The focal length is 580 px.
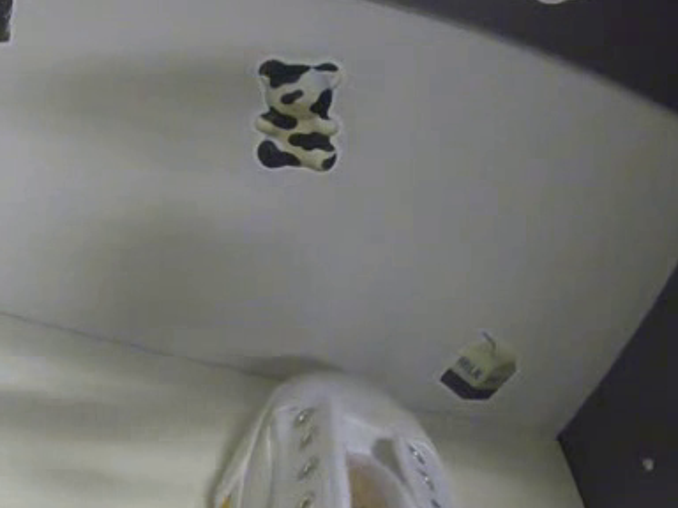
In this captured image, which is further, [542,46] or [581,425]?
[581,425]

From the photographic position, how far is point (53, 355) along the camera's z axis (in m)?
0.236

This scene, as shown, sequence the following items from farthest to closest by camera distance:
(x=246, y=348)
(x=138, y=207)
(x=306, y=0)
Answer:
(x=246, y=348) > (x=138, y=207) > (x=306, y=0)

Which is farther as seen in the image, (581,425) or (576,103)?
(581,425)

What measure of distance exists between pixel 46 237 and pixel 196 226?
72 mm

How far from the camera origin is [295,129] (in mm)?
223

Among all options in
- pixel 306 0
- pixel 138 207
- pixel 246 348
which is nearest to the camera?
pixel 306 0

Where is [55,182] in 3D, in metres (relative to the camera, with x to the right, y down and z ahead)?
(-0.121, -0.039, 0.224)

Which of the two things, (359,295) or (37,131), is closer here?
(37,131)

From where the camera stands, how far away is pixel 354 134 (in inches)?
8.90

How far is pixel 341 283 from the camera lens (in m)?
0.255

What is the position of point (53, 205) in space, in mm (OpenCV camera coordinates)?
(-125, -28, 229)

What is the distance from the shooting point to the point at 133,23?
19.8cm

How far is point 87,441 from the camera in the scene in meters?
0.196

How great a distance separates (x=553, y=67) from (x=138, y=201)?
0.619 ft

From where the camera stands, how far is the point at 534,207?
0.244 m

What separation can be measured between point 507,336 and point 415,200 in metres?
0.094

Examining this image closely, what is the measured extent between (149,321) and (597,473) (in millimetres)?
249

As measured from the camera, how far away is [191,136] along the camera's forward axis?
0.221 metres

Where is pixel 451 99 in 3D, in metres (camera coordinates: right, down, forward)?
(0.047, -0.071, 0.221)

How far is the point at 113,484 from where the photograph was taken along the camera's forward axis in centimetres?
18.1

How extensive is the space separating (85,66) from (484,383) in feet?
0.840

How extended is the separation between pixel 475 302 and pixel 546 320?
0.041m
